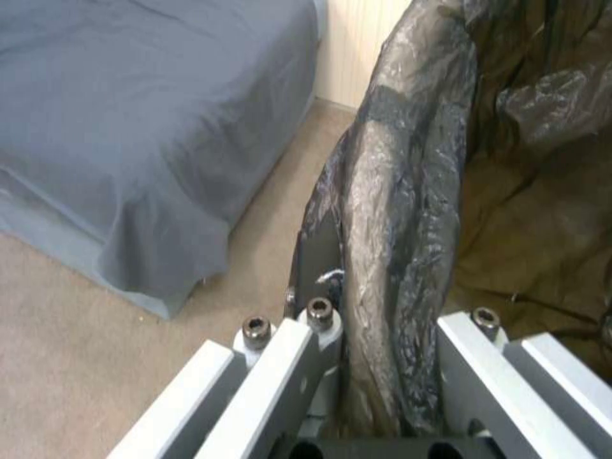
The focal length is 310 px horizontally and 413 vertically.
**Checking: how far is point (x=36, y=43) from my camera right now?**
58.5cm

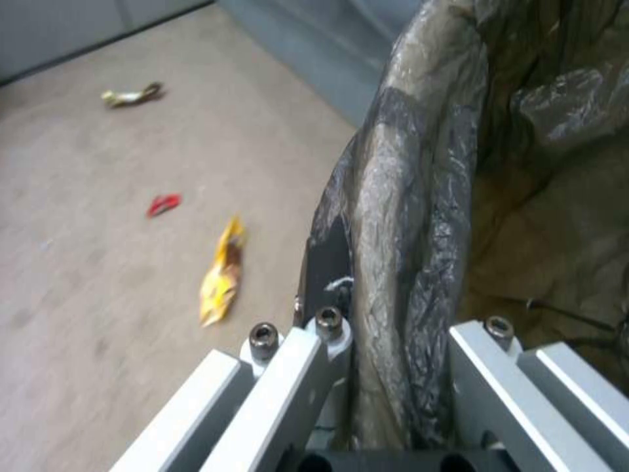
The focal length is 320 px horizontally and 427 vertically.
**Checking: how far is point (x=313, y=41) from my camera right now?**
72.8cm

